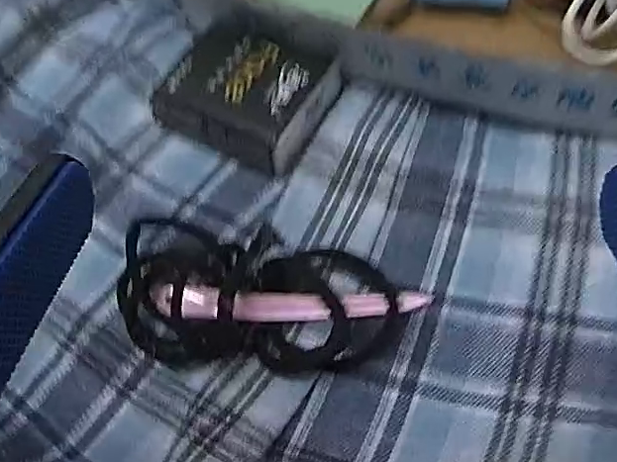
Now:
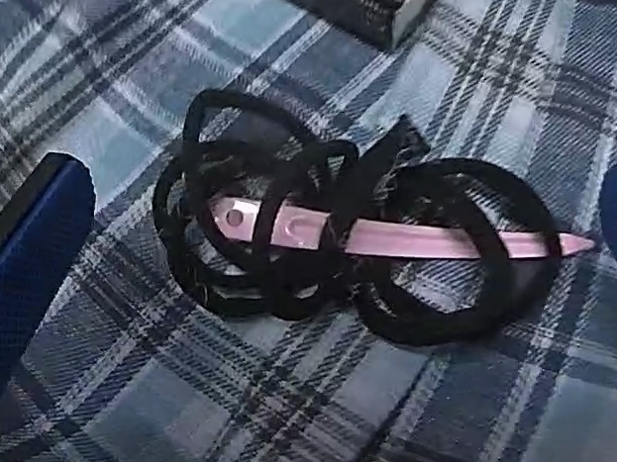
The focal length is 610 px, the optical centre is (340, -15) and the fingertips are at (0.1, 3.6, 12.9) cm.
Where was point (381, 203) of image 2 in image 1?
[259, 282]
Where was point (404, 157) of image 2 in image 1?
[268, 251]
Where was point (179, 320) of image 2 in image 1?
[144, 373]
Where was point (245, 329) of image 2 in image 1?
[186, 376]
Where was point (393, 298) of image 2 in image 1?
[282, 346]
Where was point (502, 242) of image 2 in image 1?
[342, 306]
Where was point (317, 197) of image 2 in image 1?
[222, 282]
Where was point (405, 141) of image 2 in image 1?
[267, 240]
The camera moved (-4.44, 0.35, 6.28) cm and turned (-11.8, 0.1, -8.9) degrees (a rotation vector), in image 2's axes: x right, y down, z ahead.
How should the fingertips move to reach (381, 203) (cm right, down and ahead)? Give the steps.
Same point in image 1: (259, 282)
Lens distortion: too large to triangulate
Depth ~ 13.1 cm
Right of the camera ~ 0.9 cm
Down from the camera ~ 4.9 cm
From the fingertips = (right, down, depth) - fingertips = (0.9, 4.9, 13.1) - (0.1, 3.6, 12.9) = (0.8, 1.3, 0.2) cm
Between the fingers? maybe
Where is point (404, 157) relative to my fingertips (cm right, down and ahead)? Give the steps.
Same point in image 1: (268, 251)
Lens distortion: too large to triangulate
Depth ~ 12.1 cm
Right of the camera = (x - centre x) * depth / focal length = (404 - 340) * 12.1 / 610 = 1.3 cm
Down from the camera = (y - centre y) * depth / focal length = (157 - (-15)) * 12.1 / 610 = 3.4 cm
From the fingertips = (right, down, depth) - fingertips = (1.3, 3.4, 12.1) - (0.1, 3.6, 12.9) = (1.2, -0.2, -0.8) cm
Between the fingers? yes
